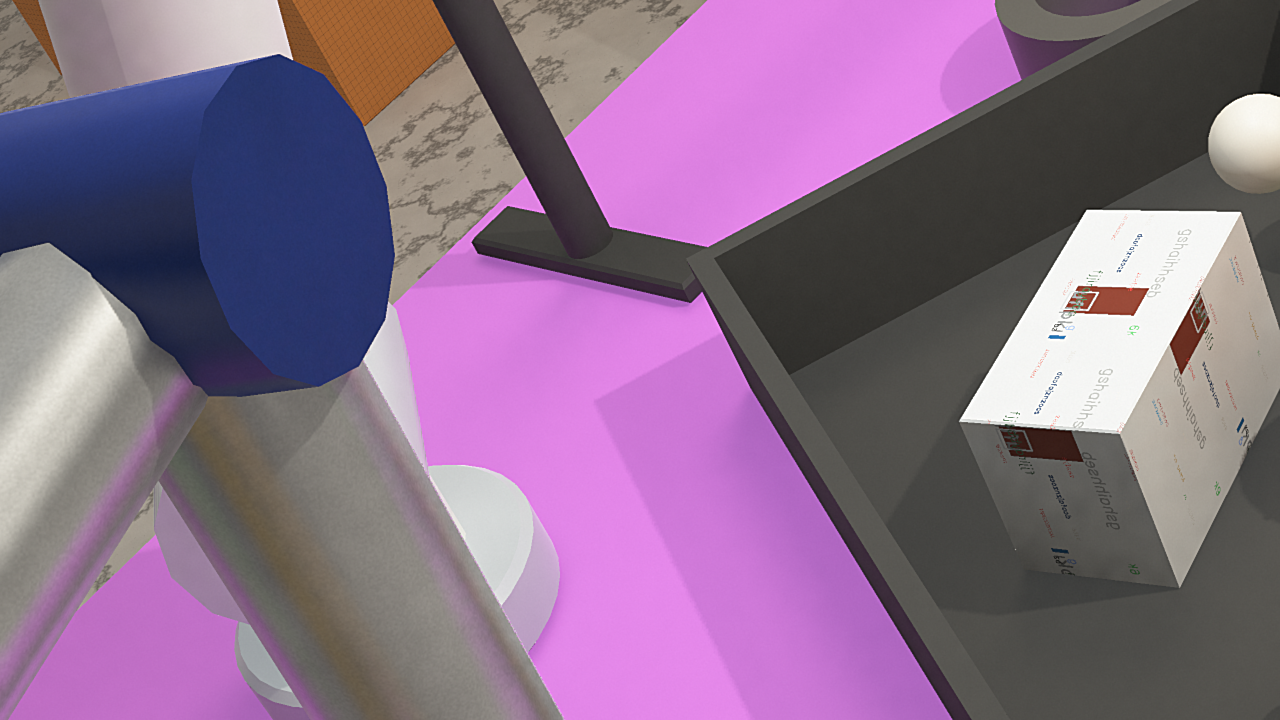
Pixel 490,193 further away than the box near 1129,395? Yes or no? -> Yes
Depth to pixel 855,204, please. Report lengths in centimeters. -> The camera sees pixel 855,204 at a depth of 103.4 cm.
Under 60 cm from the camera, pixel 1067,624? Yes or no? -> No
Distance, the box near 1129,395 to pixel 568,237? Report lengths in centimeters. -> Taking depth into account, the box near 1129,395 and pixel 568,237 are 40.7 cm apart.
